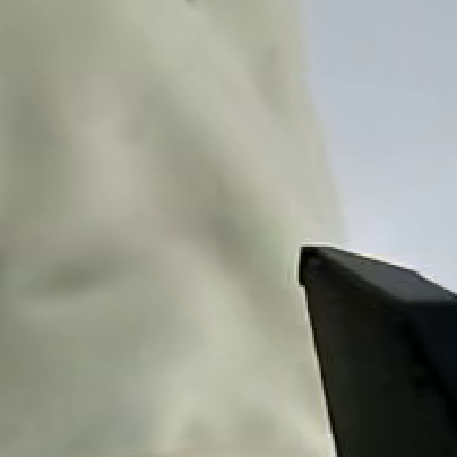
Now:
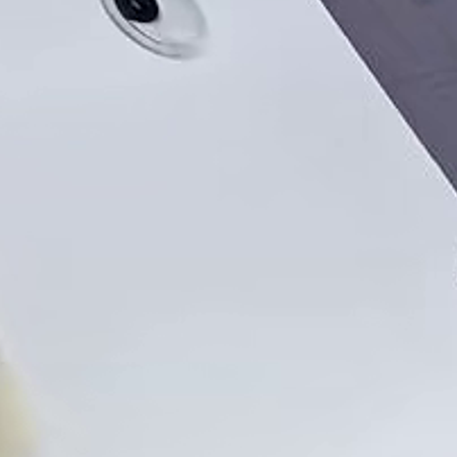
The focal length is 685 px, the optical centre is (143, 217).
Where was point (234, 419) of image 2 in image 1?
out of view
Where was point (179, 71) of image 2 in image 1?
out of view
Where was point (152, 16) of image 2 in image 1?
out of view
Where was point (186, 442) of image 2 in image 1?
out of view
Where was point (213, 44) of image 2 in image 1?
out of view
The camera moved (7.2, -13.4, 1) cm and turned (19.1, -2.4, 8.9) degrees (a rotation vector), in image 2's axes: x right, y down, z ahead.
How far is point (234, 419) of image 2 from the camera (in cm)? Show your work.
In image 1: out of view, so can't triangulate
Depth ≈ 23.3 cm
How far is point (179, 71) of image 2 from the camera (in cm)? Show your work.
In image 1: out of view, so can't triangulate
Depth ≈ 31.0 cm
